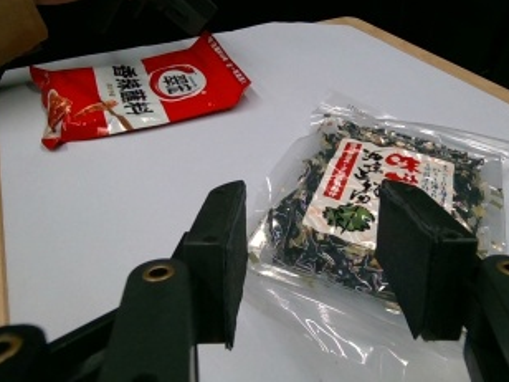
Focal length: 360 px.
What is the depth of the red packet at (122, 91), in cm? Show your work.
Actual span ≈ 20.6 cm
Endpoints: (45, 107), (240, 69)
Span in the image = √((240 − 45)² + (107 − 69)²) = 199 px
Distance = focal length × actual span ÷ span in the image = 360 × 20.6 ÷ 199 = 37.3 cm
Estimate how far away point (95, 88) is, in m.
0.392
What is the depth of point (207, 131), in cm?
35.9
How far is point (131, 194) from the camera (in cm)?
29.3
